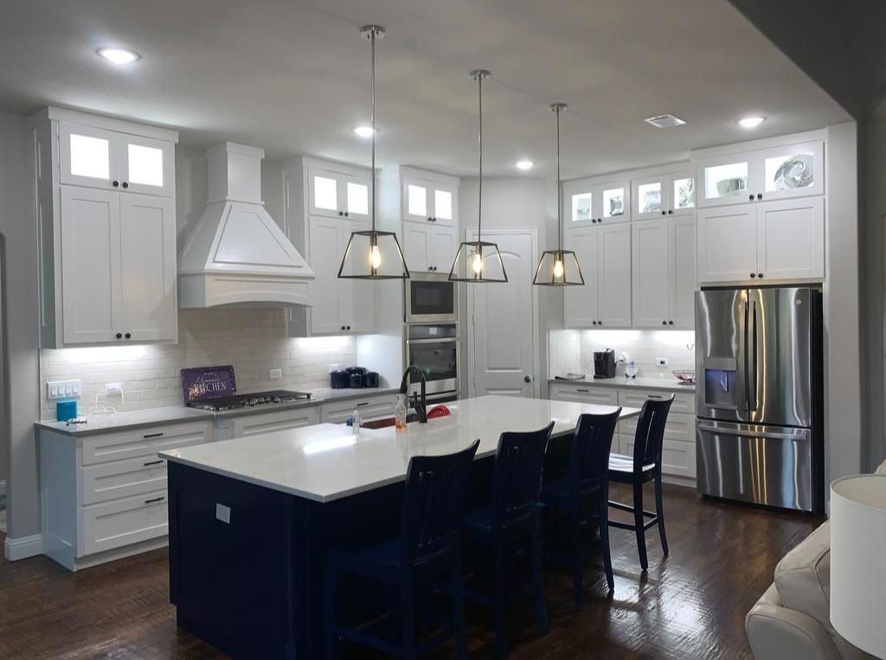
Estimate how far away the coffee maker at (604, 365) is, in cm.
675.0
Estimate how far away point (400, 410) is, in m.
3.883
